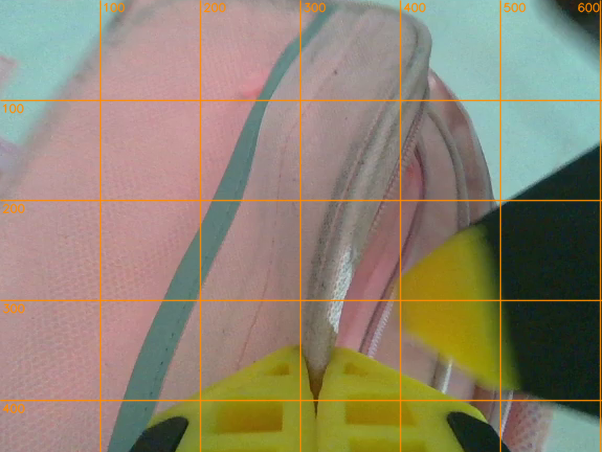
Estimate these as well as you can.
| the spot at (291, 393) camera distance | 7.1 cm |
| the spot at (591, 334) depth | 7.6 cm |
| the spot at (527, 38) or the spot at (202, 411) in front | The spot at (202, 411) |
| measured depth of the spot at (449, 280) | 9.3 cm |
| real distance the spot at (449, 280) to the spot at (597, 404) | 3.5 cm |
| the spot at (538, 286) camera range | 8.2 cm |
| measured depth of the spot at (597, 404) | 7.5 cm |
